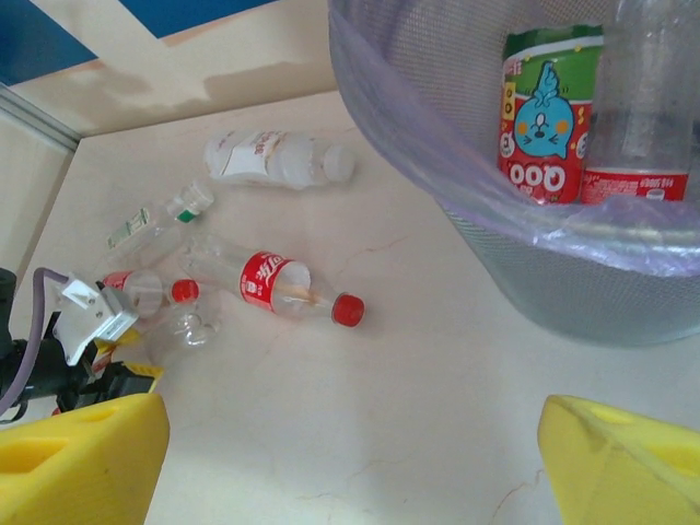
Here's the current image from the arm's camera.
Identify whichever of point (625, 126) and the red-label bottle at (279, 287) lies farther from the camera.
That would be the red-label bottle at (279, 287).
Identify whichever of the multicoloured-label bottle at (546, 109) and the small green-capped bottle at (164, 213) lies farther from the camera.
That would be the small green-capped bottle.
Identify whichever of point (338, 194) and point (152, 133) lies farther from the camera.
That would be point (152, 133).
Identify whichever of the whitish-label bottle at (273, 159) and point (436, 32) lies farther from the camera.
That would be the whitish-label bottle at (273, 159).
